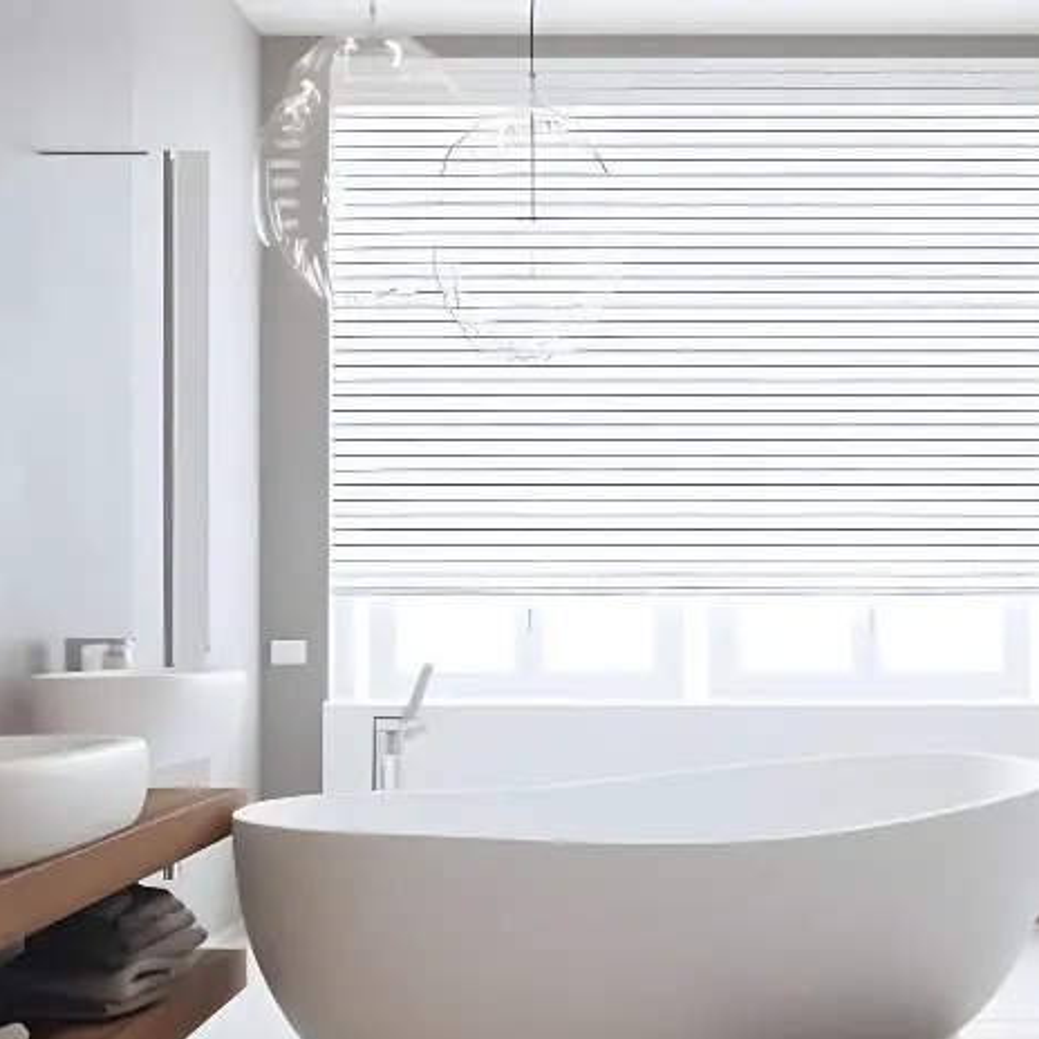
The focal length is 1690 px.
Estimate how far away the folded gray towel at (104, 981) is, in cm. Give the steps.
Edge pixels: (8, 989), (191, 963)
Real span ~ 31.7 cm
Apparent span = sqrt((191 - 8)**2 + (989 - 963)**2) = 185 px
Depth = focal length * real span / apparent span = 1690 * 31.7 / 185 = 289.6 cm
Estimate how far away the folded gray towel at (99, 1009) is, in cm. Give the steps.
Edge pixels: (16, 1002), (165, 998)
Real span ~ 25.4 cm
Apparent span = sqrt((165 - 16)**2 + (1002 - 998)**2) = 149 px
Depth = focal length * real span / apparent span = 1690 * 25.4 / 149 = 288.1 cm
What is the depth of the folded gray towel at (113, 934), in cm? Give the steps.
Edge pixels: (25, 954), (193, 912)
Real span ~ 30.5 cm
Apparent span = sqrt((193 - 25)**2 + (954 - 912)**2) = 173 px
Depth = focal length * real span / apparent span = 1690 * 30.5 / 173 = 297.9 cm
